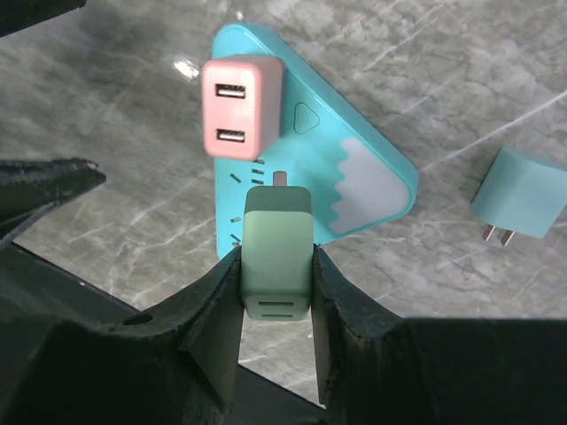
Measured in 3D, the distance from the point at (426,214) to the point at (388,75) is 9.5 cm.
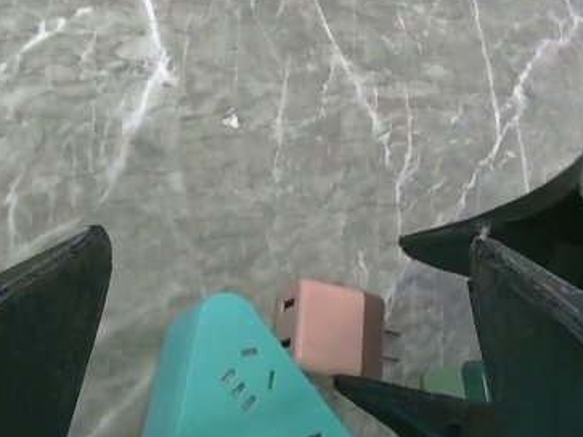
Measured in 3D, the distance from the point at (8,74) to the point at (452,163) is 25.1 cm.
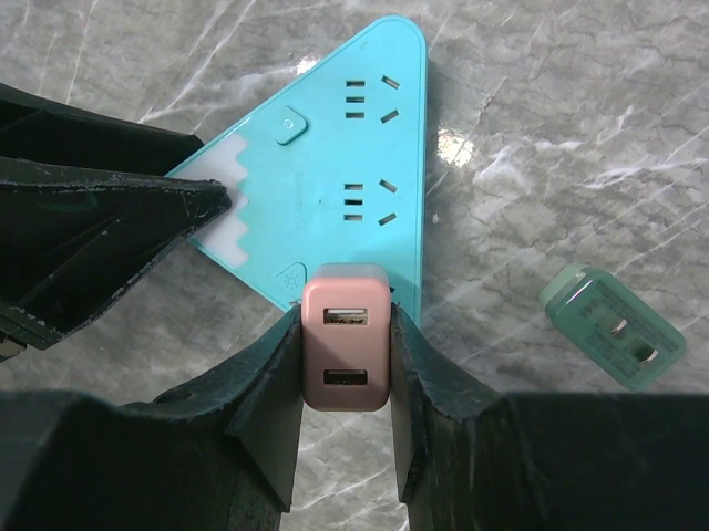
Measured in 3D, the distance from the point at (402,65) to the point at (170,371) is 20.9 cm.
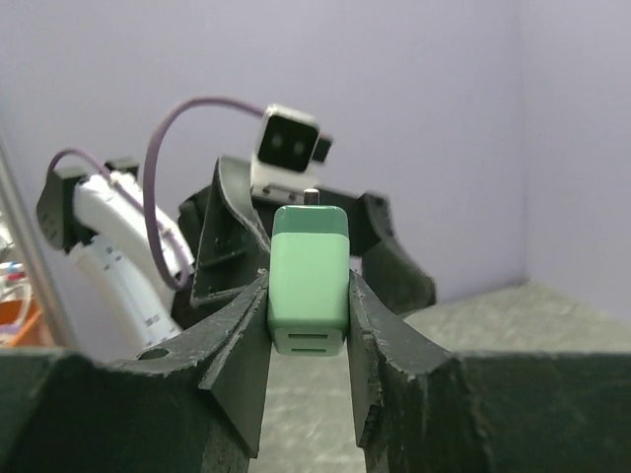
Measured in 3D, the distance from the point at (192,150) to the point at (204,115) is 6.7 cm.
